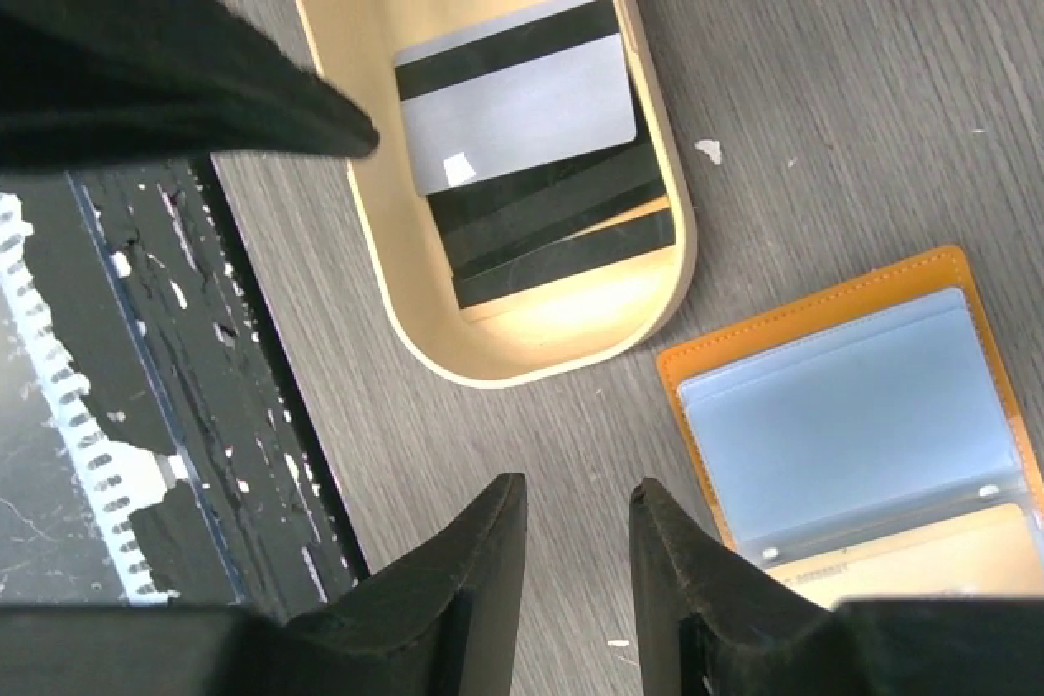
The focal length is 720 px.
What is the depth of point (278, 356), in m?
0.30
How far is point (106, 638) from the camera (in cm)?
3.3
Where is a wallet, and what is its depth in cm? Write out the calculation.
Pixel: (841, 400)
Endpoints: (717, 522), (1019, 416)
Apparent size = sqrt((1019 - 717)^2 + (522 - 416)^2) = 320 px
True size ≈ 10.2 cm
Distance = focal length * true size / apparent size = 720 * 10.2 / 320 = 22.9 cm
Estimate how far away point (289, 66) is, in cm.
14.1
